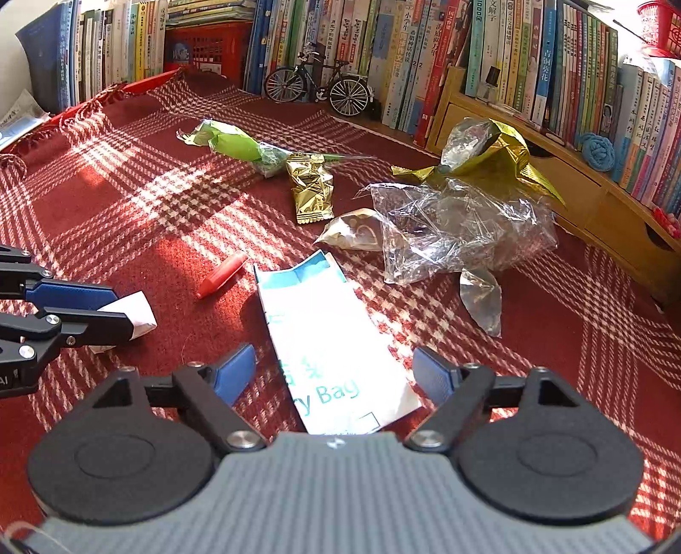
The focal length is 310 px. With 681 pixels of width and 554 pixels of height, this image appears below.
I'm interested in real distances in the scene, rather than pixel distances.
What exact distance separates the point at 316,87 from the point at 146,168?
1.047ft

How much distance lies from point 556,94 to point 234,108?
0.477 metres

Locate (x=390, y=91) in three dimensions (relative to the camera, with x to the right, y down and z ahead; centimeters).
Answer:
(8.5, -28.1, 43.7)

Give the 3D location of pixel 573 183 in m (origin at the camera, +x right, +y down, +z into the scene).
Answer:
(0.307, -0.113, 0.315)

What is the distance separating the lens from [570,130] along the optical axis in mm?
333

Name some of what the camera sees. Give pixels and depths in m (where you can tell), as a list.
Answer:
- crumpled gold foil bag (490,149): 0.201 m
- crinkled clear plastic bag (460,226)
- small gold sachet (310,187): 0.258 m
- green wrapper (230,142): 0.242 m

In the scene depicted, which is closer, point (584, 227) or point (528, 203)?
point (528, 203)

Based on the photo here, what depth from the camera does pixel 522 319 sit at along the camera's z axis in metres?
0.215

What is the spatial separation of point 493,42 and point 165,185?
0.457 m

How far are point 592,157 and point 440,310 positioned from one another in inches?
12.37

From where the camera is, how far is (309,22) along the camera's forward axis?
405 mm

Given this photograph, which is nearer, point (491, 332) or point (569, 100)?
point (491, 332)

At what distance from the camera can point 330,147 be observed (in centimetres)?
35.7

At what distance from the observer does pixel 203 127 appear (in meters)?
0.234

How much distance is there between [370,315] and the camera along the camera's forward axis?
0.650ft

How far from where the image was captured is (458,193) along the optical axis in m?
0.211

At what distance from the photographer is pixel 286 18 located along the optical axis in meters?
0.402

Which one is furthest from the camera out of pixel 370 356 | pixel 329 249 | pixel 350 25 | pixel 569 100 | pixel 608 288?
pixel 350 25
